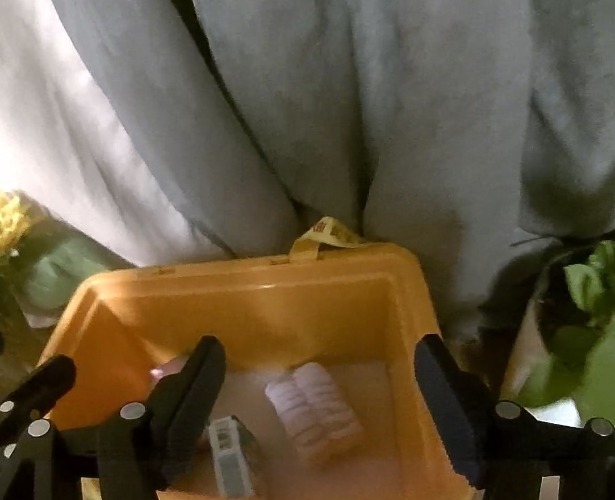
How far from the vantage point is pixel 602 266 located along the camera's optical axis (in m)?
0.16

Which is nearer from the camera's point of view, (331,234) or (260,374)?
(331,234)

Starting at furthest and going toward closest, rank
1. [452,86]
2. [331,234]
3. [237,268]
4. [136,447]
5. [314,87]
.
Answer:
1. [237,268]
2. [331,234]
3. [314,87]
4. [452,86]
5. [136,447]

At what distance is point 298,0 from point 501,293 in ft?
1.02

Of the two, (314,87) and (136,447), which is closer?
(136,447)

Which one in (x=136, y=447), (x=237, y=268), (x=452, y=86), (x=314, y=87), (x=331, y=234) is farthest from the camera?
(x=237, y=268)

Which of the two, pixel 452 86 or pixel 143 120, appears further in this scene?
pixel 143 120

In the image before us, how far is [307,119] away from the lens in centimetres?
21.2

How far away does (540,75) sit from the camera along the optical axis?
0.649 ft

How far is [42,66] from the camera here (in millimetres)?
210

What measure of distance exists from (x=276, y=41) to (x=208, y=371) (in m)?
0.17

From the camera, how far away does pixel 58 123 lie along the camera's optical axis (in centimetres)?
23.3

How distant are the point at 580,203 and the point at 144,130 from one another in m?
0.35

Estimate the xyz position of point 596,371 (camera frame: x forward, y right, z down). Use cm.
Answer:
(9.7, 11.3, 4.9)

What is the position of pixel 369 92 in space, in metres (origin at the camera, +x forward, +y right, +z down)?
(0.209, 0.040, -0.102)

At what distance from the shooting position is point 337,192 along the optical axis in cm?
25.5

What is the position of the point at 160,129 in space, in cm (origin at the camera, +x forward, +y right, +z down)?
(20.2, -9.5, -7.7)

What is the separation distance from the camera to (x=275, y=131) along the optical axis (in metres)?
0.22

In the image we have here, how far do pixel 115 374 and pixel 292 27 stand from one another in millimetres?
316

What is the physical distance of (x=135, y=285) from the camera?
0.895ft

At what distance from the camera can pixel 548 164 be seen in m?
0.24

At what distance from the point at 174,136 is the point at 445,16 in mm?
170

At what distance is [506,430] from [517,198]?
19.1cm
